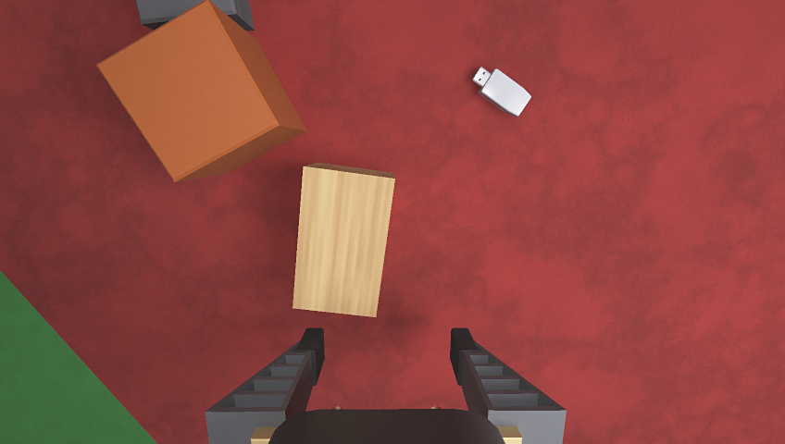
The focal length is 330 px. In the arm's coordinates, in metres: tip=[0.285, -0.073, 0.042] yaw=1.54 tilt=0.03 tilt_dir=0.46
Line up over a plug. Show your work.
Plug: pixel (502, 91)
Going straight down, the gripper lands at: (386, 318)
Offset right in the picture ~ 0.061 m
Offset up in the picture ~ 0.136 m
Picture right, in the arm's axes = (cos(yaw), sin(yaw)) = (cos(1.54), sin(1.54)) = (0.031, 1.000)
Picture up, in the arm's axes = (-sin(yaw), cos(yaw)) = (-1.000, 0.031)
Move = offset right * picture right + offset up * picture up = 0.061 * (0.031, 1.000) + 0.136 * (-1.000, 0.031) = (-0.134, 0.065) m
Target = tip + move = (0.285, -0.073) + (-0.134, 0.065) = (0.151, -0.008) m
Distance to move = sqrt((-0.134)**2 + 0.065**2) = 0.149 m
Lined up already (within 0.02 m)? 0.149 >= 0.02, so no
